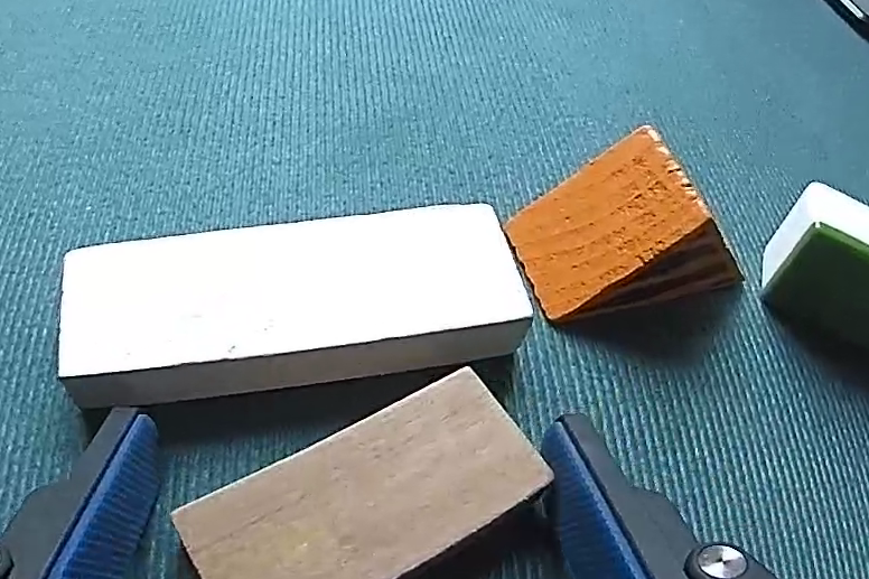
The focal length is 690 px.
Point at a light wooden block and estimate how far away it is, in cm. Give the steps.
Pixel: (230, 311)
Opposite edges: (60, 332), (520, 276)
Size in pixels = √((520 − 60)² + (332 − 276)²) = 463 px
True size ≈ 9.0 cm
Distance from the camera = focal length × true size ÷ size in pixels = 690 × 9.0 ÷ 463 = 13.4 cm
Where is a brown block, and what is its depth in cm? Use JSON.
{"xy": [323, 529], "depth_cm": 10.3}
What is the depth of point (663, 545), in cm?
7.8
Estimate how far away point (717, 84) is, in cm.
21.5
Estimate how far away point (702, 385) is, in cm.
13.8
